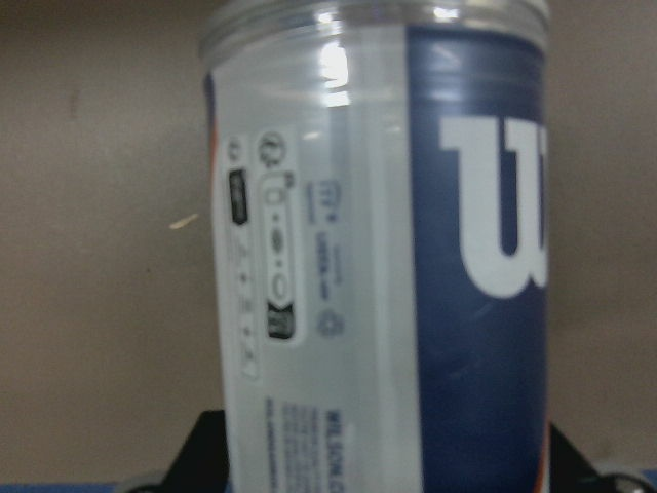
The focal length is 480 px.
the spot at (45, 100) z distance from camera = 14.5 centimeters.
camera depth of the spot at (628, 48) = 14.3 centimeters.
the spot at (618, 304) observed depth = 14.9 centimeters.
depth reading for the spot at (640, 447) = 15.2 centimeters.
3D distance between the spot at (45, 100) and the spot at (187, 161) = 4.7 centimeters.
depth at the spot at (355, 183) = 7.6 centimeters.
